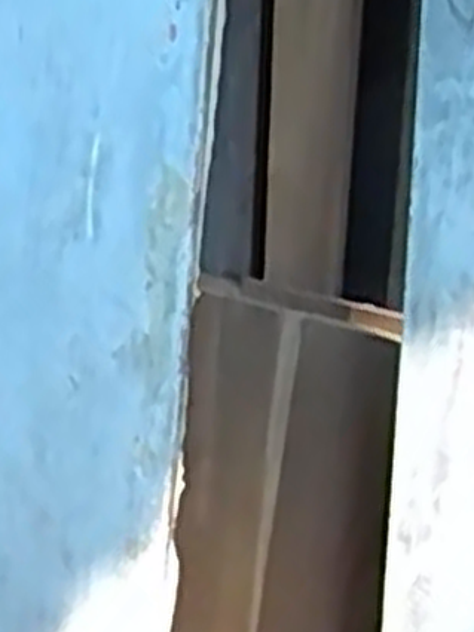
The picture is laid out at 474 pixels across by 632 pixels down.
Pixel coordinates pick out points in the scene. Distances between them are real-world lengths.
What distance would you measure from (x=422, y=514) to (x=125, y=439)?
28.6 cm

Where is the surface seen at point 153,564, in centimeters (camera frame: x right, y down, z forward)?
(-8.2, 24.2, 111.4)

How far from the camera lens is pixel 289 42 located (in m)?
1.08

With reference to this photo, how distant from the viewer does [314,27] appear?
1.07 m

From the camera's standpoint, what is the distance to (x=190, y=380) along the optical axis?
110.8cm

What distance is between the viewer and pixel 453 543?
98.6 cm

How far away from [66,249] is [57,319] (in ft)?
0.21

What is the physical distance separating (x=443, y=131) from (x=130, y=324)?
1.087ft

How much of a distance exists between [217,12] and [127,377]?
0.33 meters

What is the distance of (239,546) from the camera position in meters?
1.11

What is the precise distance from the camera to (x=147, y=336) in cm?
105.5

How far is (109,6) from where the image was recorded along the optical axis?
3.233 ft

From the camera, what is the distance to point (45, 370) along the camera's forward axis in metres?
1.08

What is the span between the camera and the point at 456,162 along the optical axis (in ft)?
2.98

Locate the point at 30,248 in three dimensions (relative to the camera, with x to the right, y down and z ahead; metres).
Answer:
(-0.183, -0.058, 1.054)

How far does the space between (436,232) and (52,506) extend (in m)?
0.46

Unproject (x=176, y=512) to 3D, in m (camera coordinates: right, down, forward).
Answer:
(-0.059, 0.189, 1.103)

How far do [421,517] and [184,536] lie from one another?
24.6 cm

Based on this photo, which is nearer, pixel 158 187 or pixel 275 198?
pixel 158 187
